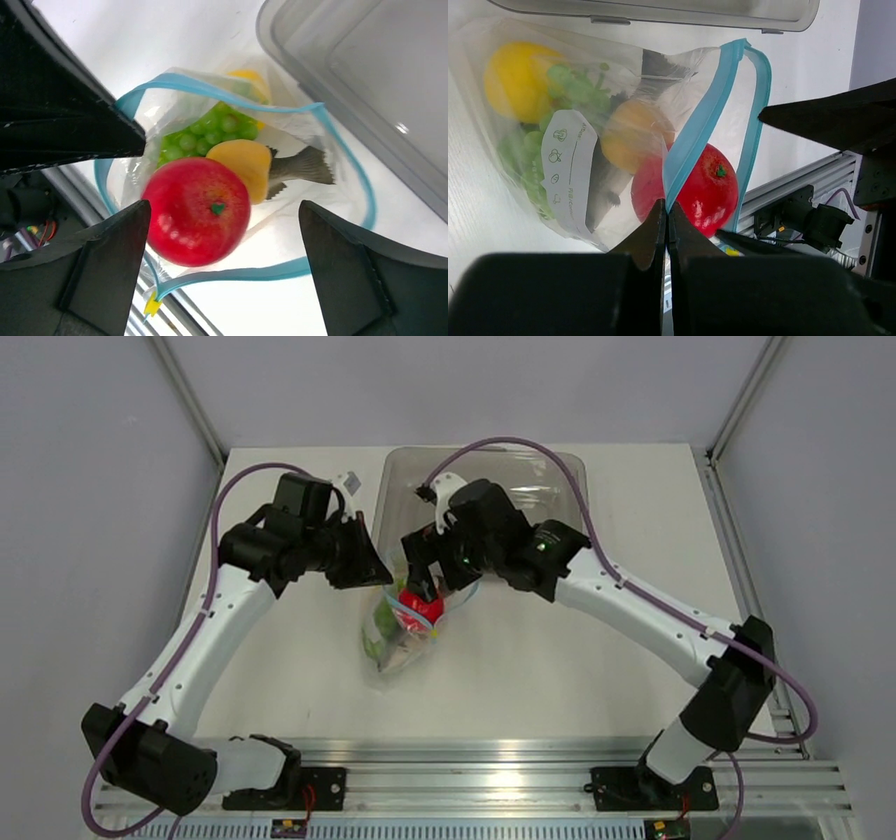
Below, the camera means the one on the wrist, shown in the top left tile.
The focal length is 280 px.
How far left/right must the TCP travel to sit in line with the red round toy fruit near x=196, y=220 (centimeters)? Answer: The left/right displacement of the red round toy fruit near x=196, y=220 relative to the tool tip is 1.7 cm to the left.
